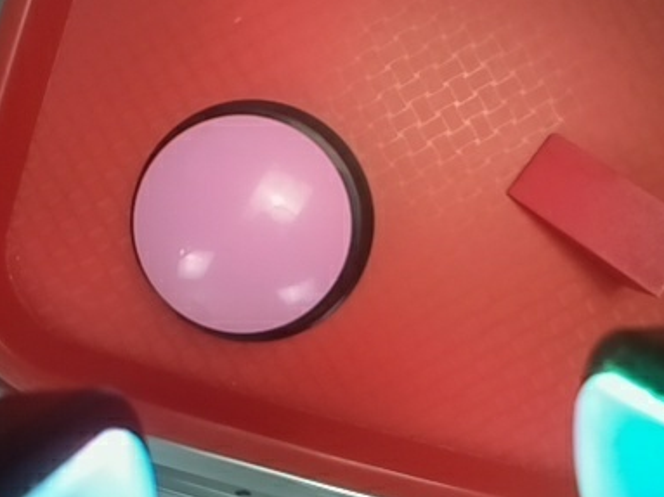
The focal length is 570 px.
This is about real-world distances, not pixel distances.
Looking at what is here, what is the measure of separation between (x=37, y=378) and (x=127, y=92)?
0.109 m

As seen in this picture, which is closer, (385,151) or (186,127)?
(186,127)

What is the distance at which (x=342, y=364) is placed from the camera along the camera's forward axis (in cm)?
22.1

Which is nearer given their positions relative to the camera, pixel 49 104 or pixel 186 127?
pixel 186 127

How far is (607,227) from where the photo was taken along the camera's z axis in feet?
0.657

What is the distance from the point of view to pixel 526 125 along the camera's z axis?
8.34 inches

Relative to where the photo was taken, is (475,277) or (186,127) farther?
(475,277)

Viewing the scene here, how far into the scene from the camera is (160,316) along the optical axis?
0.724 feet

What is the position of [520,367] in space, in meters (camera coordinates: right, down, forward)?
(0.073, 0.047, 0.220)

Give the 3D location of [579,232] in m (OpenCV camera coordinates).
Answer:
(0.091, -0.005, 0.204)

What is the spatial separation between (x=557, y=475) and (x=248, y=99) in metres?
0.188

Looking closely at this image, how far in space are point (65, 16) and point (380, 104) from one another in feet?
0.403

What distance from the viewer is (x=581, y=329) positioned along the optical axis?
0.218 metres

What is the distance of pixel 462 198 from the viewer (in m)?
0.214

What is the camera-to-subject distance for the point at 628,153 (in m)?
0.212

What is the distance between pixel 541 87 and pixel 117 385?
19.4cm

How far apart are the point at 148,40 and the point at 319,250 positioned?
106 mm

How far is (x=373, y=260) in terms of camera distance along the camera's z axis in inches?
8.53

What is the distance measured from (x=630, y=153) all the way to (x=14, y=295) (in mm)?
243

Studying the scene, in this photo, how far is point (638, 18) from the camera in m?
0.208

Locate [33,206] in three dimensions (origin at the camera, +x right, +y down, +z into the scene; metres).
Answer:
(-0.112, -0.015, 0.218)
